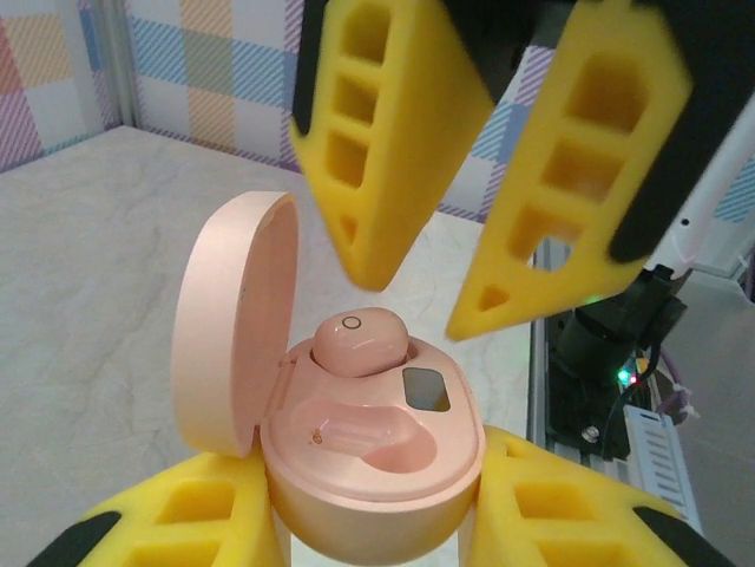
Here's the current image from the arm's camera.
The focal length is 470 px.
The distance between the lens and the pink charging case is 3.2 in.
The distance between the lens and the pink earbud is 3.7 in.
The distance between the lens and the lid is 2.2 in.
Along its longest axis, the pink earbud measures 0.8 in.
